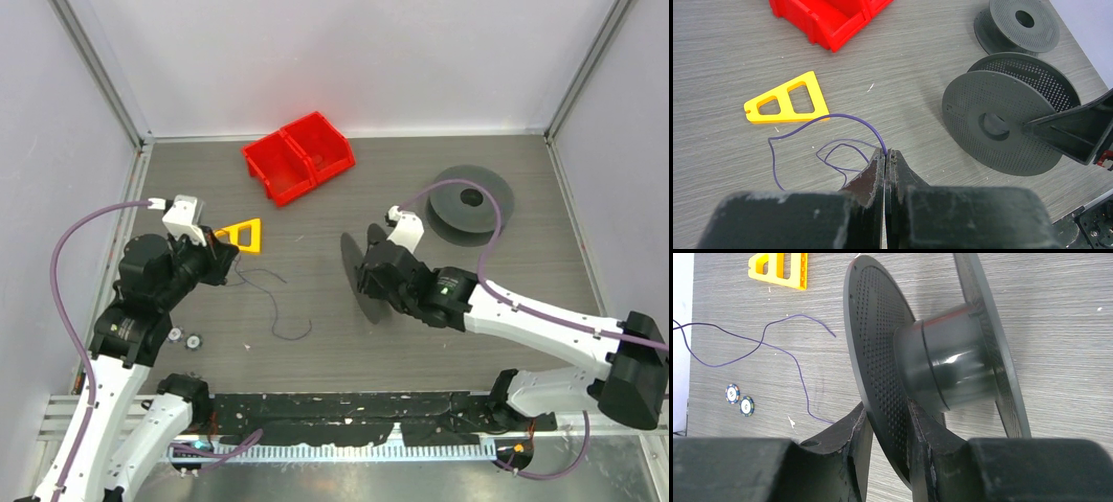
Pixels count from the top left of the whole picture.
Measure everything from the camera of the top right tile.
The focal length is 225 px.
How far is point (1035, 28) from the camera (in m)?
0.541
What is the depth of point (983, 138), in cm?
38.1
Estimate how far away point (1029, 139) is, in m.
0.321
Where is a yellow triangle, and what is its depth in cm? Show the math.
Pixel: (787, 98)
Opposite edges: (747, 119), (821, 92)
Size in pixels = √((821 - 747)² + (119 - 92)²) = 79 px
True size ≈ 12.5 cm
Depth = focal length × true size / size in pixels = 225 × 12.5 / 79 = 35.6 cm
